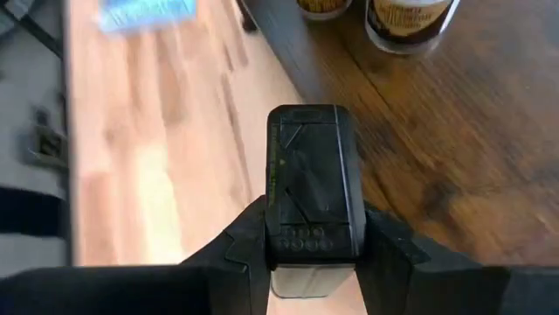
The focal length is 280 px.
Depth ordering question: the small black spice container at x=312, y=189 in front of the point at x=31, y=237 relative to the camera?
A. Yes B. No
A
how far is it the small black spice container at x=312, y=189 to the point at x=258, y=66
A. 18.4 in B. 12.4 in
B
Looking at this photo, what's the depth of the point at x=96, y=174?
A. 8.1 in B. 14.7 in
B
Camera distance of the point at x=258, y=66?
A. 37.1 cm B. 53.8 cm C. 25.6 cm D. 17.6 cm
A
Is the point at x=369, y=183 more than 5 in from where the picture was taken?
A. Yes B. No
A
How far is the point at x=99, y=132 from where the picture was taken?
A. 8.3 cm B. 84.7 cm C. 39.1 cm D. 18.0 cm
C
